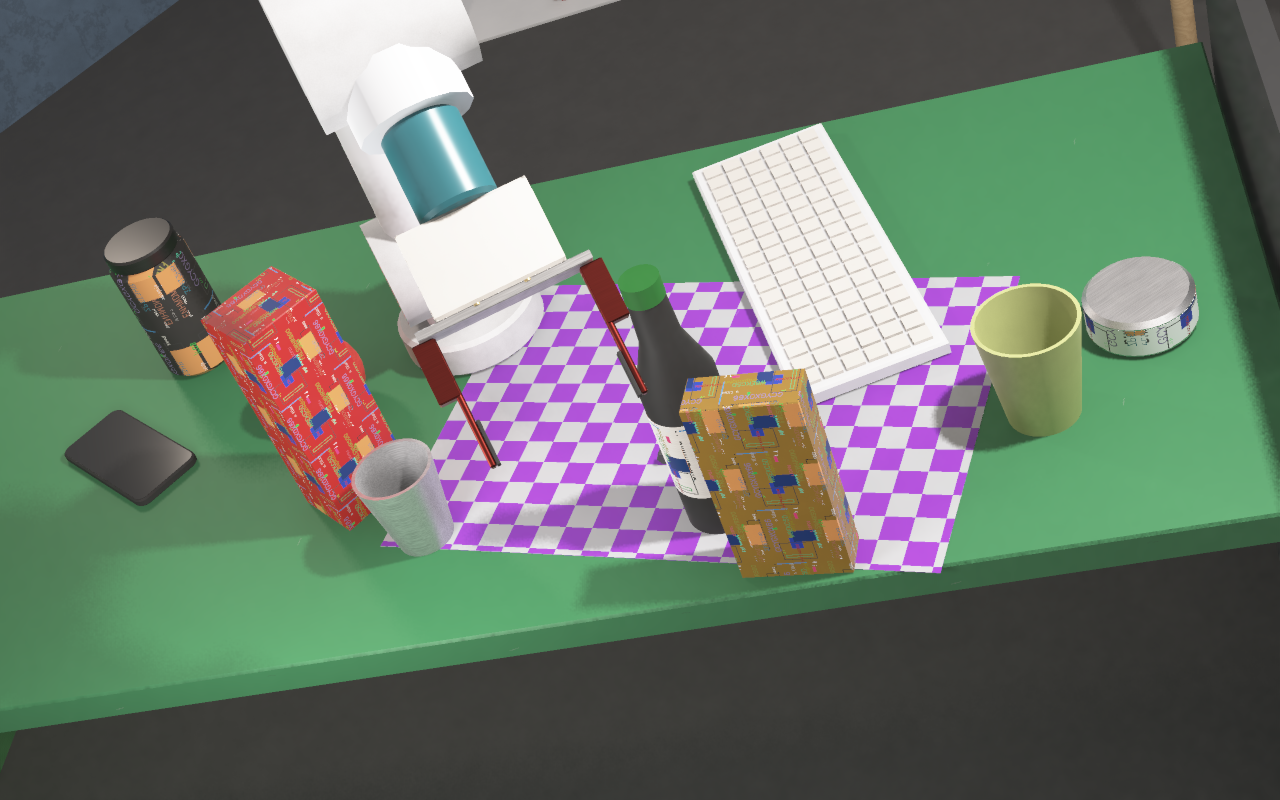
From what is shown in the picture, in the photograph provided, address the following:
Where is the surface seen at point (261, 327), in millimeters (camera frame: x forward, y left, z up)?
(1424, 289, 55)

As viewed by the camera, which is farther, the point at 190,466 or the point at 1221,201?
the point at 190,466

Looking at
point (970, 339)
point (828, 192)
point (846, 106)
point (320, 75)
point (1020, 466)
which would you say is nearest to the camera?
point (320, 75)

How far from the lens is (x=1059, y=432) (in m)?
1.39

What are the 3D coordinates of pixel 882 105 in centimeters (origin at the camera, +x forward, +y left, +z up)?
(285.5, -37.1, 45.0)

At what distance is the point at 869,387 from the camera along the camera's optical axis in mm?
1488

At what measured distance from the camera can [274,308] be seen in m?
1.44

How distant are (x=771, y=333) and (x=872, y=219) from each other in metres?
0.15

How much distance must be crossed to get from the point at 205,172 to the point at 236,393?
1685 mm

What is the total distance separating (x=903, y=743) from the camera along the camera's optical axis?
1.98 meters

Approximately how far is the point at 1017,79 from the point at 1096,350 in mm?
1444

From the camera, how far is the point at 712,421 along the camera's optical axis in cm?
126.7

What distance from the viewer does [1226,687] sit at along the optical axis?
1911 millimetres

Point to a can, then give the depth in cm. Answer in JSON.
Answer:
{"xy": [1140, 306], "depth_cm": 141.2}

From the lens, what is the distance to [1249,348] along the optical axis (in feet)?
4.58

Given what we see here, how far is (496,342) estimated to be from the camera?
163.6cm

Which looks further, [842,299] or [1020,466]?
[842,299]

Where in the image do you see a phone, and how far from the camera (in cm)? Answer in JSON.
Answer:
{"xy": [130, 457], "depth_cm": 170.0}

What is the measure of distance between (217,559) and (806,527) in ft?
1.76
